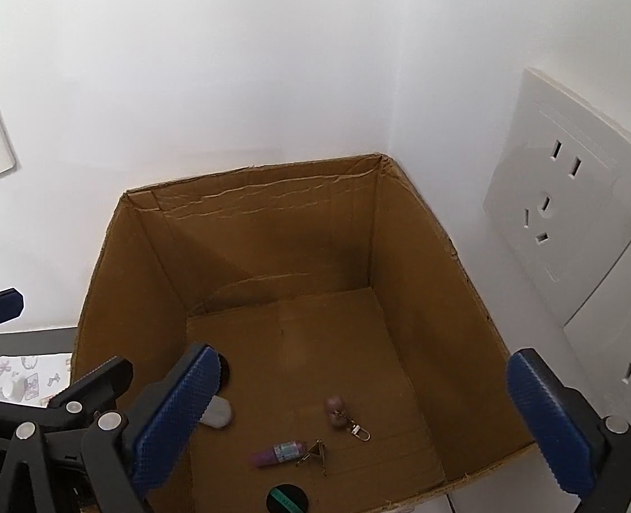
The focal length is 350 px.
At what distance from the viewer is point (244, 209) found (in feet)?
1.15

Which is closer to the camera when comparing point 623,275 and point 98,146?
point 623,275

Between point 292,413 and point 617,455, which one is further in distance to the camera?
point 292,413

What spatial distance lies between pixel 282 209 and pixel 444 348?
209 mm

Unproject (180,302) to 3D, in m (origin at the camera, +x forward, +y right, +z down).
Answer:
(0.425, -0.176, 0.059)

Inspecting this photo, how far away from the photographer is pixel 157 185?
12.27 inches

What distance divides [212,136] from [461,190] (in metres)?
0.22

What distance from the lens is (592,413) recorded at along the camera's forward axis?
0.06m

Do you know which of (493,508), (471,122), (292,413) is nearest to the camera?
(471,122)

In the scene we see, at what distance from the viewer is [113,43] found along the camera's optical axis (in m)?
0.21

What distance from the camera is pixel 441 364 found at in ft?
0.89

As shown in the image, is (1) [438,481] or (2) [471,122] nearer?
(2) [471,122]

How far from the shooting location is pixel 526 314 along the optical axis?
0.512ft

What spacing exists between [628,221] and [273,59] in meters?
0.27

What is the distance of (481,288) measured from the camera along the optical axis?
0.20 meters

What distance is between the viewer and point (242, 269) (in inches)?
16.31

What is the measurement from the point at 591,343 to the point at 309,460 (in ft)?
0.99

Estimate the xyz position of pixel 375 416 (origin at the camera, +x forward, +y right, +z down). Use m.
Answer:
(0.346, 0.061, 0.175)

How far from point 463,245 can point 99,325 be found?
27.4 cm

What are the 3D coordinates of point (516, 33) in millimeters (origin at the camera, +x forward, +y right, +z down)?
(119, 91, -106)

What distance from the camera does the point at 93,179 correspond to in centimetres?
29.7

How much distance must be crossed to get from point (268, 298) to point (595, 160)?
40.9cm

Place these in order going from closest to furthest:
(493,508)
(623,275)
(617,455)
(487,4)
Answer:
(617,455) < (623,275) < (487,4) < (493,508)
